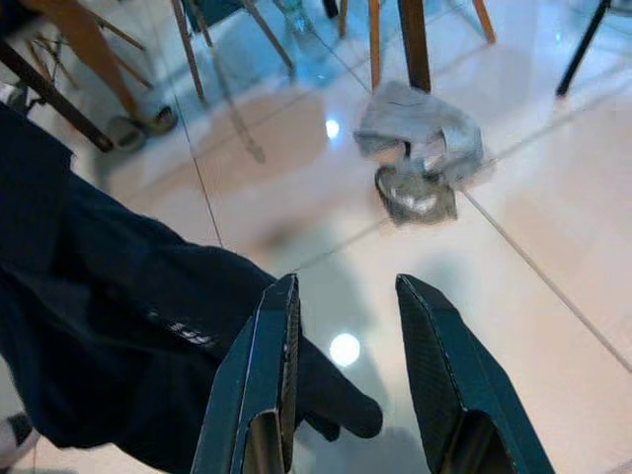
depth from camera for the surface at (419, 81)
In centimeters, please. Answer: 107.5 cm from the camera.
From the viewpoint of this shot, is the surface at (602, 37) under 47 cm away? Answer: no
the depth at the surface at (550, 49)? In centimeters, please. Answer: Roughly 105.7 cm from the viewpoint.
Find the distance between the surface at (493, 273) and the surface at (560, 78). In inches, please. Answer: ~21.9 in
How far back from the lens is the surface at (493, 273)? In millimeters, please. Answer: The depth is 801 mm.
